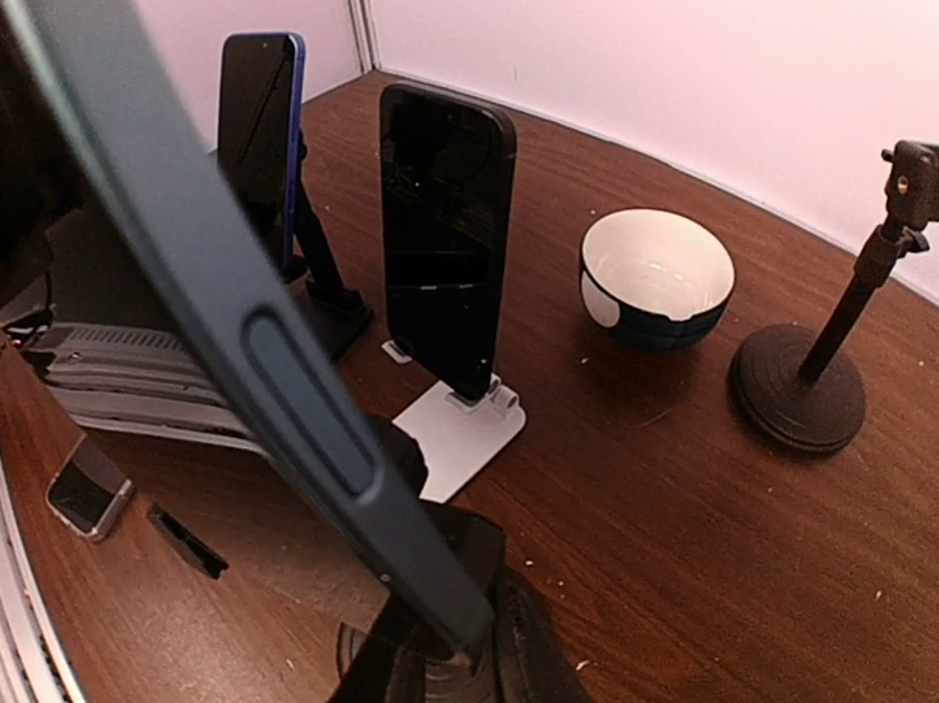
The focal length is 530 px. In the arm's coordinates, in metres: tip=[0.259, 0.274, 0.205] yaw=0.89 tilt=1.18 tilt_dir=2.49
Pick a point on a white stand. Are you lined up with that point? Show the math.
White stand: pixel (461, 435)
Where the gripper would land if lowered vertically: (489, 687)
Offset right in the image ≈ -0.011 m
Offset up in the image ≈ 0.156 m
Image right, in the arm's axes = (cos(yaw), sin(yaw)) = (cos(0.89), sin(0.89)) = (0.629, 0.777)
Image up, in the arm's axes = (-sin(yaw), cos(yaw)) = (-0.777, 0.629)
Move = offset right · image right + offset up · image up = -0.011 · (0.629, 0.777) + 0.156 · (-0.777, 0.629) = (-0.128, 0.090) m
Goal = tip + move = (0.259, 0.274) + (-0.128, 0.090) = (0.131, 0.364) m
Length of the move = √((-0.128)² + 0.090²) = 0.156 m
Lined up (within 0.02 m)? 0.156 ≥ 0.02, so no
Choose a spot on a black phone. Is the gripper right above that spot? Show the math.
Black phone: pixel (447, 143)
Where the gripper would land if lowered vertically: (489, 687)
Offset right in the image ≈ 0.000 m
Offset up in the image ≈ 0.164 m
Image right, in the arm's axes = (cos(yaw), sin(yaw)) = (cos(0.89), sin(0.89)) = (0.629, 0.777)
Image up, in the arm's axes = (-sin(yaw), cos(yaw)) = (-0.777, 0.629)
Move = offset right · image right + offset up · image up = 0.000 · (0.629, 0.777) + 0.164 · (-0.777, 0.629) = (-0.127, 0.103) m
Goal = tip + move = (0.259, 0.274) + (-0.127, 0.103) = (0.132, 0.377) m
Length of the move = √((-0.127)² + 0.103²) = 0.164 m
Lined up (within 0.02 m)? 0.164 ≥ 0.02, so no
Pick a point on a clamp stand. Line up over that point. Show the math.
Clamp stand: pixel (795, 385)
Where the gripper would land if lowered vertically: (489, 687)
Offset right in the image ≈ 0.226 m
Offset up in the image ≈ 0.161 m
Image right, in the arm's axes = (cos(yaw), sin(yaw)) = (cos(0.89), sin(0.89)) = (0.629, 0.777)
Image up, in the arm's axes = (-sin(yaw), cos(yaw)) = (-0.777, 0.629)
Move = offset right · image right + offset up · image up = 0.226 · (0.629, 0.777) + 0.161 · (-0.777, 0.629) = (0.017, 0.277) m
Goal = tip + move = (0.259, 0.274) + (0.017, 0.277) = (0.276, 0.551) m
Length of the move = √(0.017² + 0.277²) = 0.278 m
Lined up before the move (within 0.02 m)? 0.278 ≥ 0.02, so no
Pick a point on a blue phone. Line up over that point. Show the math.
Blue phone: pixel (261, 98)
Where the gripper would land if lowered vertically: (489, 687)
Offset right in the image ≈ -0.109 m
Offset up in the image ≈ 0.263 m
Image right, in the arm's axes = (cos(yaw), sin(yaw)) = (cos(0.89), sin(0.89)) = (0.629, 0.777)
Image up, in the arm's axes = (-sin(yaw), cos(yaw)) = (-0.777, 0.629)
Move = offset right · image right + offset up · image up = -0.109 · (0.629, 0.777) + 0.263 · (-0.777, 0.629) = (-0.273, 0.081) m
Goal = tip + move = (0.259, 0.274) + (-0.273, 0.081) = (-0.014, 0.355) m
Length of the move = √((-0.273)² + 0.081²) = 0.285 m
Lined up before the move (within 0.02 m)? 0.285 ≥ 0.02, so no
